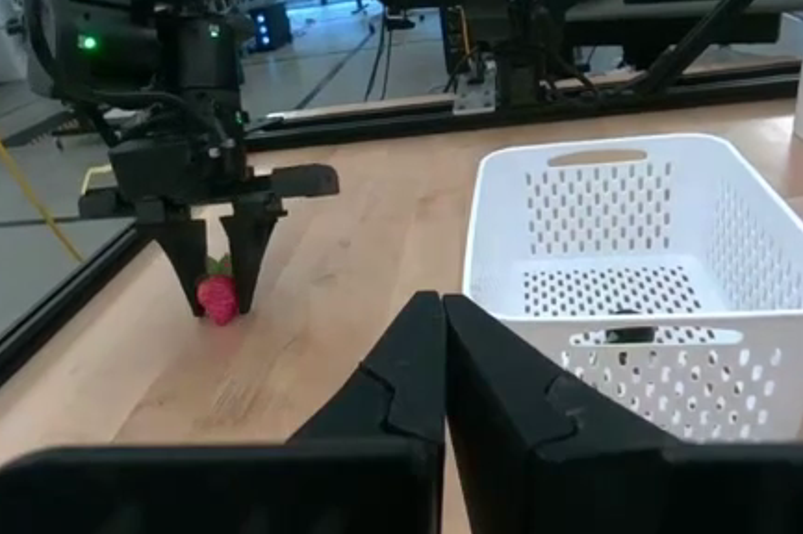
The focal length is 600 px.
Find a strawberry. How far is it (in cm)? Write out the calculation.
Location: (216, 286)
Edges: (209, 260), (223, 325)
Size in pixels = sqrt((223 - 209)**2 + (325 - 260)**2) = 66 px
Physical size ~ 4.7 cm
Distance from the camera = focal length * physical size / size in pixels = 600 * 4.7 / 66 = 42.7 cm
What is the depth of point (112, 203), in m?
0.389
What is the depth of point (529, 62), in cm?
68.2
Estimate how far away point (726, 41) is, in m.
0.830
